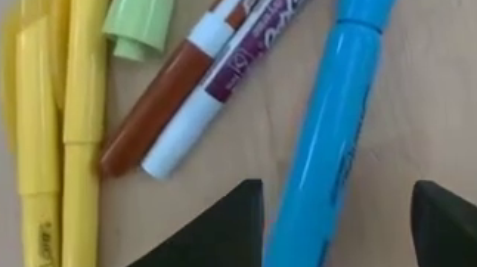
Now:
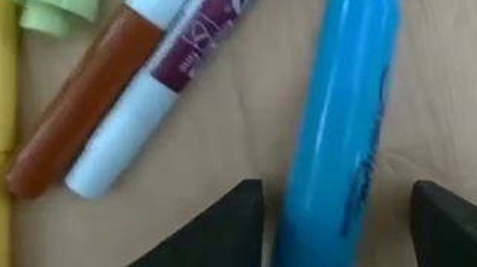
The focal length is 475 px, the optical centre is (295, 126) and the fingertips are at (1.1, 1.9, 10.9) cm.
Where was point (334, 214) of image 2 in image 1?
[328, 187]
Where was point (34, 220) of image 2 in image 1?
[118, 193]
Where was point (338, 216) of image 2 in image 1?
[331, 188]
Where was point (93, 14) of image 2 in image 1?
[162, 45]
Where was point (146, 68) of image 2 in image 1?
[201, 85]
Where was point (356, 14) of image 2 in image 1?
[348, 47]
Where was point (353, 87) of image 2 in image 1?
[342, 99]
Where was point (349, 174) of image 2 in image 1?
[336, 160]
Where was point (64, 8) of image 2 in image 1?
[143, 42]
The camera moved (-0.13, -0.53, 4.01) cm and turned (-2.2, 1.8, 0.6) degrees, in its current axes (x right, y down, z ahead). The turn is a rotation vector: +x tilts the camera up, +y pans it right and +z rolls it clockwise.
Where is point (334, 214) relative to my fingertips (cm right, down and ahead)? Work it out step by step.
Same point in image 1: (328, 187)
Lens distortion: small
With the camera's turn undone = (328, 187) rotated by (2.2, -1.8, -0.6) degrees = (313, 168)
Parallax in y = 168 - 214 = -46 px
Pixels from centre = 168 - 126 = 42 px
Depth = (focal length * move down - pixels from centre * move ahead) / parallax = (475 * (-0.53) - 42 * 4.01) / (-46) = (-251.75 - 168.42) / (-46) = -420.17 / (-46) = 9.1 cm
Right of the camera = (x - centre x) * depth / focal length = (334 - 295) * 9.1 / 475 = 0.7 cm
Down from the camera = (y - centre y) * depth / focal length = (214 - 126) * 9.1 / 475 = 1.7 cm
From the fingertips = (right, down, depth) - fingertips = (0.7, 1.7, 9.1) - (1.1, 1.9, 10.9) = (-0.4, -0.2, -1.8) cm
Between the fingers? yes
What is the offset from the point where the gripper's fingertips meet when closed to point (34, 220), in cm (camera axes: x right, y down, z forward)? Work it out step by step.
Same point in image 1: (118, 193)
Lens distortion: small
With the camera's turn undone = (118, 193) rotated by (2.2, -1.8, -0.6) degrees = (102, 177)
Parallax in x = 102 - 34 = 68 px
Pixels from centre = 102 - 295 = -193 px
Depth = (focal length * move right - pixels from centre * move ahead) / parallax = (475 * (-0.13) - (-193) * 4.01) / 68 = (-61.75 - (-773.93)) / 68 = 712.18 / 68 = 10.5 cm
Right of the camera = (x - centre x) * depth / focal length = (34 - 295) * 10.5 / 475 = -5.8 cm
Down from the camera = (y - centre y) * depth / focal length = (220 - 126) * 10.5 / 475 = 2.1 cm
From the fingertips = (right, down, depth) - fingertips = (-5.8, 2.1, 10.5) - (1.1, 1.9, 10.9) = (-6.9, 0.2, -0.4) cm
Between the fingers? no
